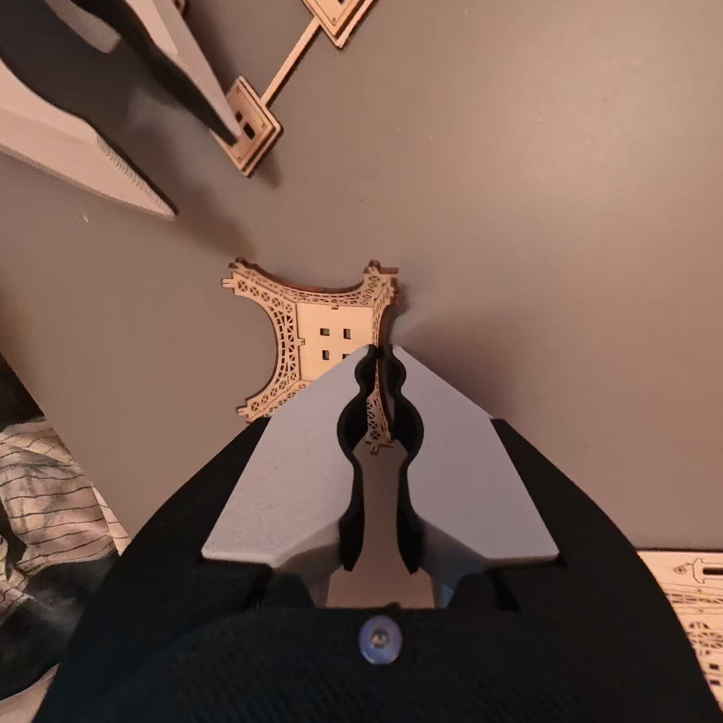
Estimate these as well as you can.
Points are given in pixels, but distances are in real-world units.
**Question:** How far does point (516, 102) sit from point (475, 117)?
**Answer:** 1.3 cm

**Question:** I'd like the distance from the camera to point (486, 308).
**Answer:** 14.3 cm

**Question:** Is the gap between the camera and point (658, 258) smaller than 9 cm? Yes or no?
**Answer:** no

